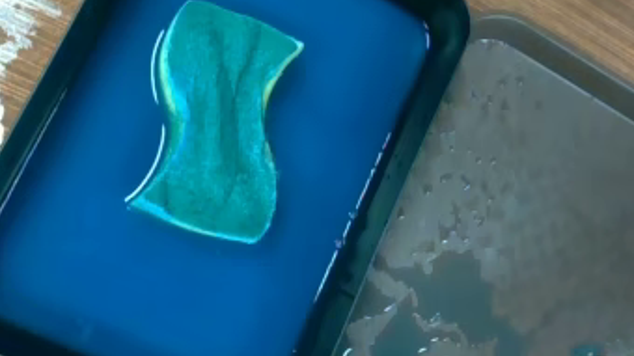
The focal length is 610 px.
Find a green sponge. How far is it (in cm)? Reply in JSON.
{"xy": [207, 189], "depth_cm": 30.1}
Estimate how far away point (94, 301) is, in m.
0.311
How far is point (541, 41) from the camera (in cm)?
37.6
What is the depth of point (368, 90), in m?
0.352
